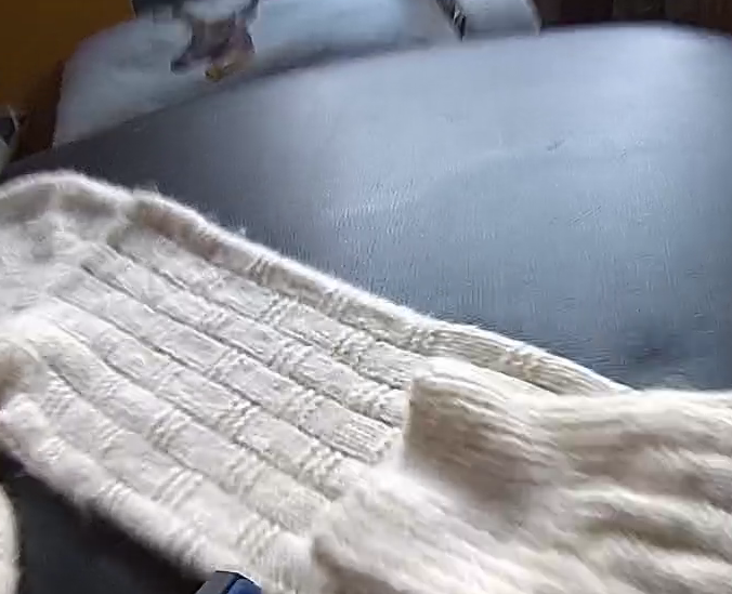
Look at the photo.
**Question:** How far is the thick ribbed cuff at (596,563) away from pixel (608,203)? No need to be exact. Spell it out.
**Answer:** nineteen centimetres

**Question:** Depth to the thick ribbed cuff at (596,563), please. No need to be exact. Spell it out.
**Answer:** sixteen centimetres

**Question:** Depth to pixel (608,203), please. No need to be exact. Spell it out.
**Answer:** thirty centimetres

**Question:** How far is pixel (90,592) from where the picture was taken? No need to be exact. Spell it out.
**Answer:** twenty centimetres

